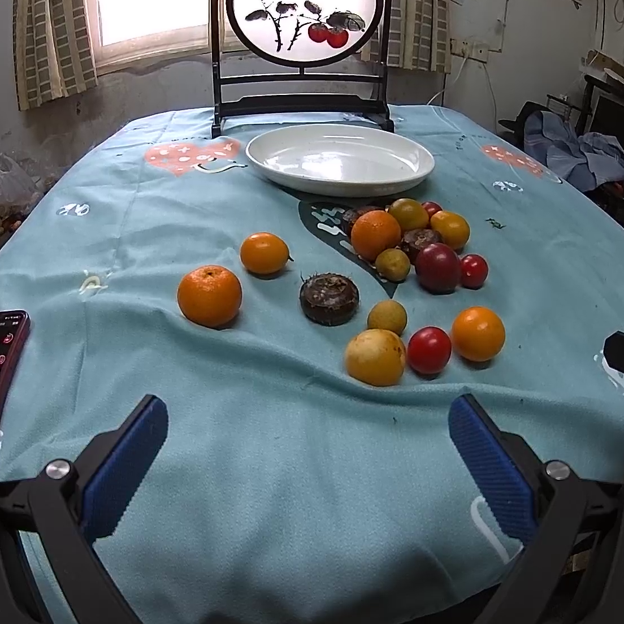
If the large orange near (208, 294) were pushed toward the right edge of the photo, would it get horizontally farther from the yellow fruit near (374, 356)?
Answer:
no
From the camera's view, does putting your hand on the left side of the large orange near (208, 294) and pushing move the large orange near (208, 294) toward the yellow fruit near (374, 356)?
Answer:
yes
